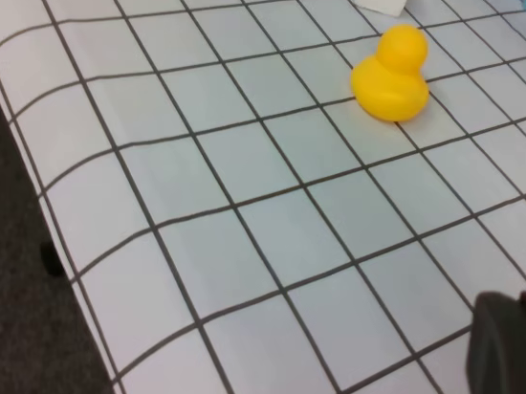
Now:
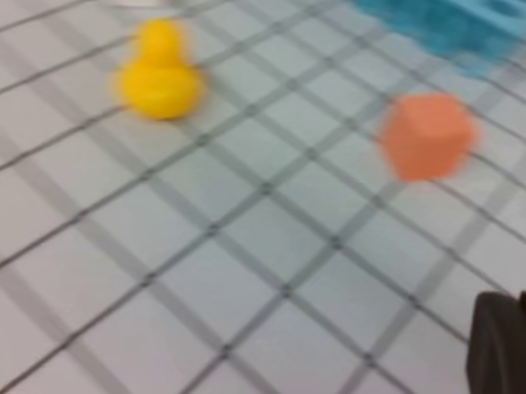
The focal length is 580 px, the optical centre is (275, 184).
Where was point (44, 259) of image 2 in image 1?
[275, 213]
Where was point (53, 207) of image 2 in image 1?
[287, 170]
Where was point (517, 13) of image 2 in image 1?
out of view
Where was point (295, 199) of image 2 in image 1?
[498, 229]
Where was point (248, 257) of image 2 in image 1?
[448, 269]
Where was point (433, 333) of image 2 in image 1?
out of view
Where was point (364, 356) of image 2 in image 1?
out of view
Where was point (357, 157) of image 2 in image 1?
out of view
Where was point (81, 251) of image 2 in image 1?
[306, 217]
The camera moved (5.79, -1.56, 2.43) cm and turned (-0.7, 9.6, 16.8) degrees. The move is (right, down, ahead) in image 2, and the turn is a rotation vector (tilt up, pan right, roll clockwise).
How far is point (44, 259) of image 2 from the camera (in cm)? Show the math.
In image 1: (275, 213)
Lens distortion: small
Without the rotation = (275, 213) rotated by (0.7, -9.6, -16.8) degrees = (186, 219)
Shift in x = 186 - 44 = 142 px
Pixels from centre = 186 - 275 = -89 px
Depth = (focal length × move right - pixels from centre × move ahead) / shift = (580 × 5.79 - (-89) × 2.43) / 142 = (3358.2 - (-216.27)) / 142 = 3574.47 / 142 = 25.2 cm
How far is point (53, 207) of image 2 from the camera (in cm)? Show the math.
In image 1: (287, 170)
Lens distortion: small
Without the rotation = (287, 170) rotated by (0.7, -9.6, -16.8) degrees = (185, 174)
Shift in x = 185 - 53 = 132 px
Pixels from centre = 185 - 275 = -90 px
Depth = (focal length × move right - pixels from centre × move ahead) / shift = (580 × 5.79 - (-90) × 2.43) / 132 = (3358.2 - (-218.7)) / 132 = 3576.9 / 132 = 27.1 cm
